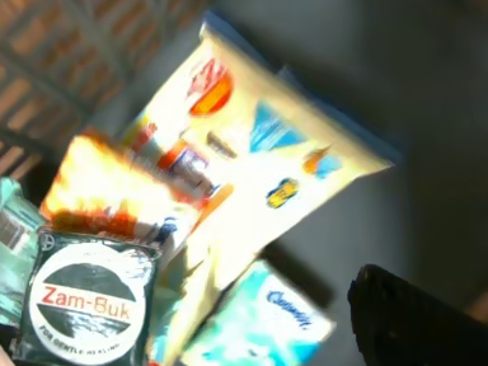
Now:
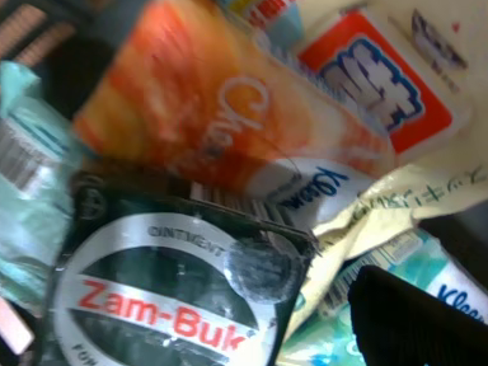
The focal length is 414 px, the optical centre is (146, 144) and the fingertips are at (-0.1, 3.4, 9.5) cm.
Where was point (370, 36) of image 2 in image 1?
[191, 147]
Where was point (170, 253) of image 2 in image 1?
[89, 266]
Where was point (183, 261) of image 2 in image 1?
[96, 269]
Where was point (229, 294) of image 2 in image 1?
[121, 285]
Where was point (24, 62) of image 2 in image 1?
[13, 177]
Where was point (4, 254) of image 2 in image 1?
[1, 290]
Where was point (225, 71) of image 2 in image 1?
[109, 172]
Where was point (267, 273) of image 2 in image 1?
[137, 270]
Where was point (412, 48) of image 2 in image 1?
[210, 151]
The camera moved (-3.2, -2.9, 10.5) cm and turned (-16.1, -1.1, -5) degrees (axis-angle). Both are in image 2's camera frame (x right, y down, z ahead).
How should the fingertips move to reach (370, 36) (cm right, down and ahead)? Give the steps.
Match in image 1: (191, 147)
Lens distortion: small
Corrected for the turn = (191, 147) rotated by (16.1, 1.1, 5) degrees = (206, 32)
Disparity in x = 206 - 370 = -164 px
Pixels from centre = 206 - 146 = 60 px
Depth = (focal length × move right - pixels from centre × move ahead) / disparity = (414 × (-3.2) - 60 × 10.5) / (-164) = (-1324.8 - 630) / (-164) = -1954.8 / (-164) = 11.9 cm
Right of the camera = (x - centre x) × depth / focal length = (370 - 146) × 11.9 / 414 = 6.4 cm
Down from the camera = (y - centre y) × depth / focal length = (36 - 144) × 11.9 / 414 = -3.1 cm
From the fingertips = (right, down, depth) - fingertips = (6.4, -3.1, 11.9) - (-0.1, 3.4, 9.5) = (6.5, -6.5, 2.4) cm
Between the fingers? no
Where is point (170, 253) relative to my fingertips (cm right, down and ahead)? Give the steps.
Match in image 1: (89, 266)
Lens distortion: small
Corrected for the turn = (89, 266) rotated by (16.1, 1.1, 5) degrees = (94, 142)
Disparity in y = 142 - 253 = -111 px
Pixels from centre = 142 - 144 = -2 px
Depth = (focal length × move down - pixels from centre × move ahead) / disparity = (414 × (-2.9) - (-2) × 10.5) / (-111) = (-1200.6 - (-21)) / (-111) = -1179.6 / (-111) = 10.6 cm
Right of the camera = (x - centre x) × depth / focal length = (170 - 146) × 10.6 / 414 = 0.6 cm
Down from the camera = (y - centre y) × depth / focal length = (253 - 144) × 10.6 / 414 = 2.8 cm
From the fingertips = (right, down, depth) - fingertips = (0.6, 2.8, 10.6) - (-0.1, 3.4, 9.5) = (0.7, -0.6, 1.1) cm
Between the fingers? maybe
